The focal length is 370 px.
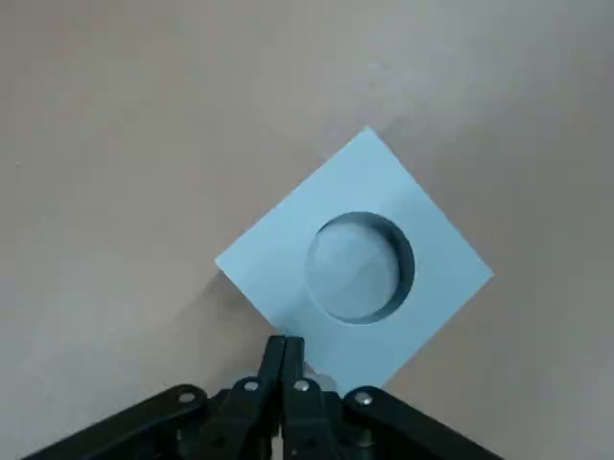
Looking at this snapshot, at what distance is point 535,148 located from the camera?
26.5cm

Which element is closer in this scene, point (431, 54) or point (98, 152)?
point (98, 152)

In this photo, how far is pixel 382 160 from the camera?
16.7 centimetres

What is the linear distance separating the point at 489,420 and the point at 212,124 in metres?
0.276

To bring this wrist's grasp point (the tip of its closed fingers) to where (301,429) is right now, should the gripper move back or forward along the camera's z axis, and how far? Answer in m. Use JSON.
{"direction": "back", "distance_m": 0.075}

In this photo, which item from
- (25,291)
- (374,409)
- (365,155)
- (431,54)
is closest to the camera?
(374,409)

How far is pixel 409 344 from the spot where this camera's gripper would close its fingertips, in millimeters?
53

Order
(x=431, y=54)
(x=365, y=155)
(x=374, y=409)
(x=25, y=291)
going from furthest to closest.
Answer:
(x=431, y=54)
(x=25, y=291)
(x=365, y=155)
(x=374, y=409)

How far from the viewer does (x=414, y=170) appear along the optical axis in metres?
0.254

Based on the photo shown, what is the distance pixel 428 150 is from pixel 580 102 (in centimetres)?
12.3

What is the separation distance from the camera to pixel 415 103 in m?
0.254

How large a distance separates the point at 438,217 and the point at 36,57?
252 millimetres

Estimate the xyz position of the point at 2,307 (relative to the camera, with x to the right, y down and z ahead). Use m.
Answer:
(-0.184, 0.043, 0.222)

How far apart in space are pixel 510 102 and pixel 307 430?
0.885 feet

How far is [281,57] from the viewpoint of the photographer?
0.243 m

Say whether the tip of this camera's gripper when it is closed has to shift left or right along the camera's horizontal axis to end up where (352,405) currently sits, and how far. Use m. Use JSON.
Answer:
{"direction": "right", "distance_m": 0.021}

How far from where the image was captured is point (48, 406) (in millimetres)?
224

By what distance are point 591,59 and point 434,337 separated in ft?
0.765

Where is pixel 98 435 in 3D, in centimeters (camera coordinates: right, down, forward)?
(-5.0, 4.7, 8.7)

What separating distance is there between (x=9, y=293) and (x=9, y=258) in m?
0.021

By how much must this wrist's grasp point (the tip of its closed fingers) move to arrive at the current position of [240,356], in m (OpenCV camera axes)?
(-0.035, 0.027, 0.082)

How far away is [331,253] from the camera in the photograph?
0.174m

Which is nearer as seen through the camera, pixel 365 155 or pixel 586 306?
pixel 365 155

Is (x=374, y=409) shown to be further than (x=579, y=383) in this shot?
No

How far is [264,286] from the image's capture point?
158 millimetres

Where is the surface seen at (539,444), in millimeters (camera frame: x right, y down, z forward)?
(164, 148, 261)

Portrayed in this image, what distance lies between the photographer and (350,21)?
249 millimetres
